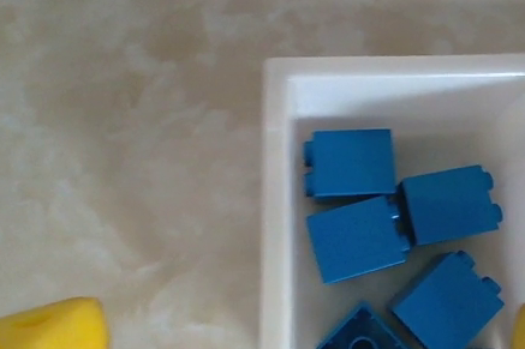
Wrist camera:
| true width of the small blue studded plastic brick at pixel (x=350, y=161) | 0.042 m |
